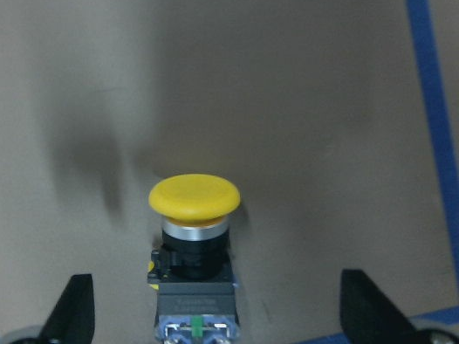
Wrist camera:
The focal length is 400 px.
<question>how much do we translate the arm in the plane perpendicular to the gripper's axis to target the yellow button at column 188, row 197</question>
<answer>0.4 inches to the left, 1.3 inches up</answer>
